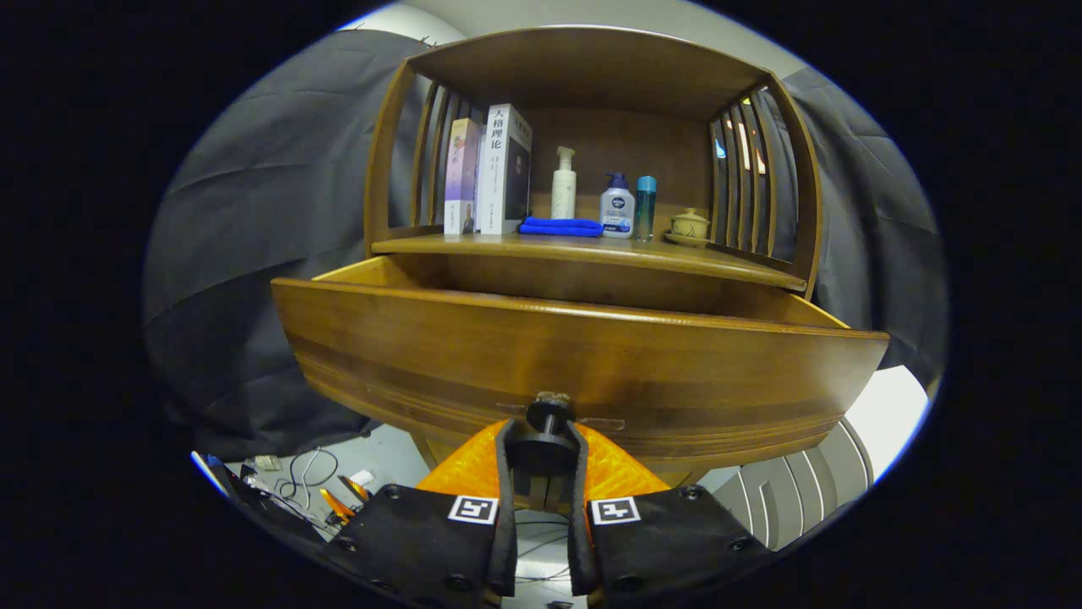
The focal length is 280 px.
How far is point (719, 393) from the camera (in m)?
0.135
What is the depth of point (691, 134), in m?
0.433
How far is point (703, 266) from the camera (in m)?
0.243
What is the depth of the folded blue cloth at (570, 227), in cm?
44.7
